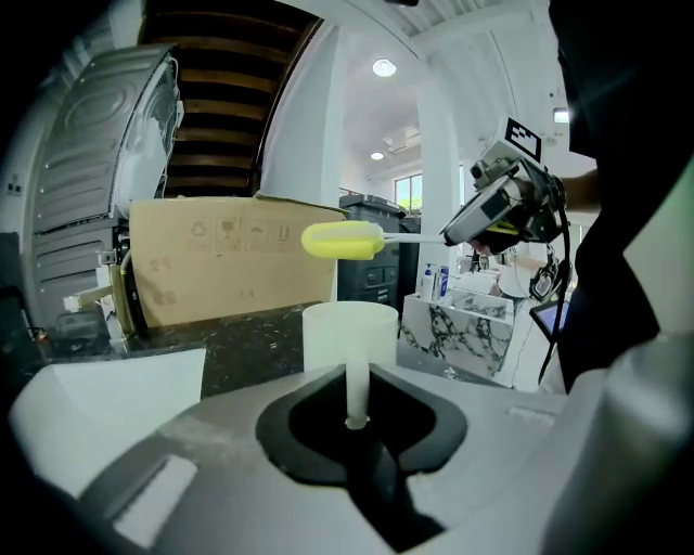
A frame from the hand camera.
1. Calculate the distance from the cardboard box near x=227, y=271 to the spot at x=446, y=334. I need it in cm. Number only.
74.8
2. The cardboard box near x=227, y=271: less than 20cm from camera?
No
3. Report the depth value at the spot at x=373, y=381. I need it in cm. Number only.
9.7
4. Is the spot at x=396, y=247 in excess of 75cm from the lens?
Yes
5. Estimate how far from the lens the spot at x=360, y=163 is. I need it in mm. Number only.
3616
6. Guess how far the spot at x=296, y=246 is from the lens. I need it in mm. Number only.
383
